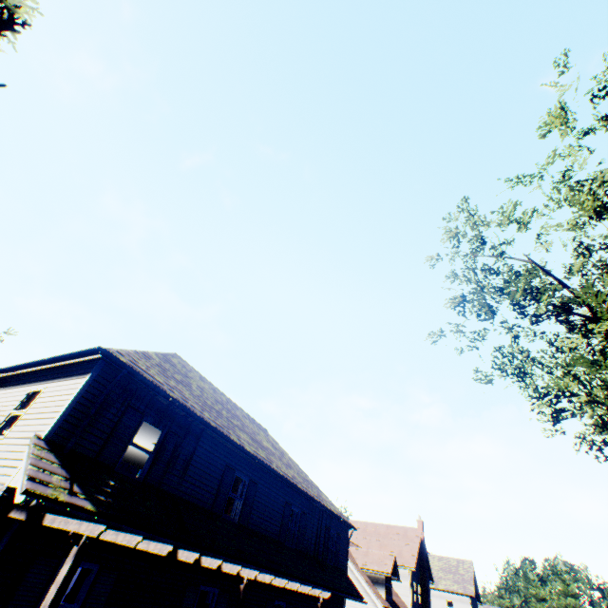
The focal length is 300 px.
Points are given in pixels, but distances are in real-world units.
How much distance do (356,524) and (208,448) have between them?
125 feet

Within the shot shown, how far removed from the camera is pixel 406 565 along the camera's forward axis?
1238 inches

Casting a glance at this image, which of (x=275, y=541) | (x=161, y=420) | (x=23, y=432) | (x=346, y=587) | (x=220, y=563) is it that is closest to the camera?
(x=220, y=563)

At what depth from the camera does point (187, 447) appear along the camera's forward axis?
1075 cm

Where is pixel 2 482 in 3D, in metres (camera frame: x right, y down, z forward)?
(-6.73, 3.98, 6.79)

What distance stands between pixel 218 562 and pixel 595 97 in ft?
64.5

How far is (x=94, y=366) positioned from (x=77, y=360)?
915mm

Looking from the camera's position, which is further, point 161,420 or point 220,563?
point 161,420

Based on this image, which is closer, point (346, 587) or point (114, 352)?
point (114, 352)

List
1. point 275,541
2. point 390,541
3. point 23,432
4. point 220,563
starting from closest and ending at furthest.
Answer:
point 220,563
point 23,432
point 275,541
point 390,541

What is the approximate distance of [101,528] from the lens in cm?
505

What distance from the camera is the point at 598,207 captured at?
12039 mm

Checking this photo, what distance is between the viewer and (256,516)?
13.1 m

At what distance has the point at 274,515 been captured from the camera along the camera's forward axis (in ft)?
46.4

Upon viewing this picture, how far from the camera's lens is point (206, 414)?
12.0m

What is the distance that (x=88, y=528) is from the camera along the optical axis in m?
5.16

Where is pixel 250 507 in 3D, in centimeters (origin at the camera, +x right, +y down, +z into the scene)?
(-227, 861, 1285)

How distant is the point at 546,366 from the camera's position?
43.8 feet

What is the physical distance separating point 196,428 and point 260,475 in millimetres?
4616

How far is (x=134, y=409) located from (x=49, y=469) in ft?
8.71

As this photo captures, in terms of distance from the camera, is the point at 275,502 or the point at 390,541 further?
the point at 390,541

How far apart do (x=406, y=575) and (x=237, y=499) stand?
99.2 feet

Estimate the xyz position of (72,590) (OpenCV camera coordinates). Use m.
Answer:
(-5.91, 7.32, 7.77)
